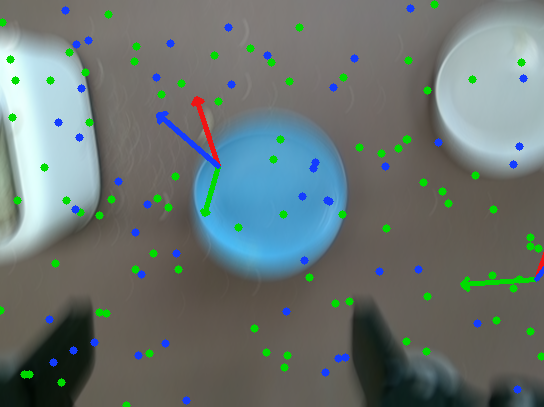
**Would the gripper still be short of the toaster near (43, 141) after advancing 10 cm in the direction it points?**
Yes

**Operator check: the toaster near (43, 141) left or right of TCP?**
left

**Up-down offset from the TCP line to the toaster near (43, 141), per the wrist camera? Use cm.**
up 4.7

